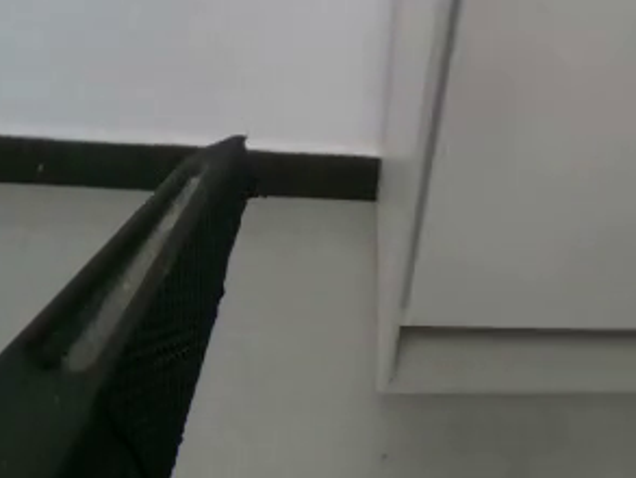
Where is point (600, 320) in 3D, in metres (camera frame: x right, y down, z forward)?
(0.227, 0.067, 0.544)

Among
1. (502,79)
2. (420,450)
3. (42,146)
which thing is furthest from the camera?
(42,146)

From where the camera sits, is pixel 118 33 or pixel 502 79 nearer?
pixel 502 79

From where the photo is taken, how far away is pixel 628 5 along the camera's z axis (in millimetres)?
317

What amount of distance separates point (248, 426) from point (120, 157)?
30.5 centimetres

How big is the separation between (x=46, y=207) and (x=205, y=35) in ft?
0.774

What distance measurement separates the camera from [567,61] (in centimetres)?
34.5

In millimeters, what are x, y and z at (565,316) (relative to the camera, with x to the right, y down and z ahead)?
(195, 62, 539)

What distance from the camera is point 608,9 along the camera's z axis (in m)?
0.320

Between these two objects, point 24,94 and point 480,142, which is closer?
point 480,142

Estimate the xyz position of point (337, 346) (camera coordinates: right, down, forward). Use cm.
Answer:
(1.9, 9.5, 64.4)

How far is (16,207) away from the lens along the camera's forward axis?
73.9 cm

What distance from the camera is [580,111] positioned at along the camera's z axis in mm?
372

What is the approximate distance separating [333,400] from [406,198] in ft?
0.726

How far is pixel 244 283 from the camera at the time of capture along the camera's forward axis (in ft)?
2.237

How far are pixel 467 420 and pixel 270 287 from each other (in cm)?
21.7

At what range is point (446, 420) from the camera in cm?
60.1

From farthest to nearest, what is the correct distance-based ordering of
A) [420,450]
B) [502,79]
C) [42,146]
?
[42,146], [420,450], [502,79]

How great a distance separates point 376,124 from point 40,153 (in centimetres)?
32.8

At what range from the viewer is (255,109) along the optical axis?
701 mm

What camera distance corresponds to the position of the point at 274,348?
0.645 meters

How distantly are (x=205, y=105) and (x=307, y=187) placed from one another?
0.129m

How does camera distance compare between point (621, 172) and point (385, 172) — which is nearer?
point (621, 172)
